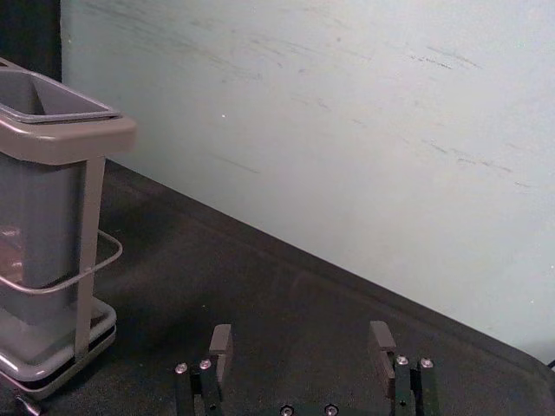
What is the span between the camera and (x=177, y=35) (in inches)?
27.18

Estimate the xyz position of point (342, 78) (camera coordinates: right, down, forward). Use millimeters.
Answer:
(121, -239, 624)

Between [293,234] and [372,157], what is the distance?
244 millimetres

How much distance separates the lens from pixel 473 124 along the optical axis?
58.5 cm

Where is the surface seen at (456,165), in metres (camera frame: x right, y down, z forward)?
(0.326, -0.079, 0.615)

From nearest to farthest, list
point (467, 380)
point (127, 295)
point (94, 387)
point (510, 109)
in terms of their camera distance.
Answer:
point (94, 387)
point (127, 295)
point (467, 380)
point (510, 109)

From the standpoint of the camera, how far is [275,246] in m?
0.422

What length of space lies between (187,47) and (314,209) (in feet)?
1.393

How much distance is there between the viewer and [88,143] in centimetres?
14.6

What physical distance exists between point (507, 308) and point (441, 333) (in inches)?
16.57

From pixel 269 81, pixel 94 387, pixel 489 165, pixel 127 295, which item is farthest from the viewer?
pixel 269 81

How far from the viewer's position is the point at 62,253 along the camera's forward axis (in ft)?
0.570

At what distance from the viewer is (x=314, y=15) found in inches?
23.70

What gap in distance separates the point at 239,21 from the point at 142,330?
1.934 feet

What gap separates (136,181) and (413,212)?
1.659 ft

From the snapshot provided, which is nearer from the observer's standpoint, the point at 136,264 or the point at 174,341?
the point at 174,341

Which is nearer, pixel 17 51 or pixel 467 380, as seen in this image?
pixel 467 380

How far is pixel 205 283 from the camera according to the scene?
334 millimetres

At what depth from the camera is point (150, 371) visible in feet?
0.797

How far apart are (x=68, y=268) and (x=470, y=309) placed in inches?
29.71

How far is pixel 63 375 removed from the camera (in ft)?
0.690

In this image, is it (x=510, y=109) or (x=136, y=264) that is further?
(x=510, y=109)

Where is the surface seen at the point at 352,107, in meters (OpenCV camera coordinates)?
(0.141, -0.190, 0.636)
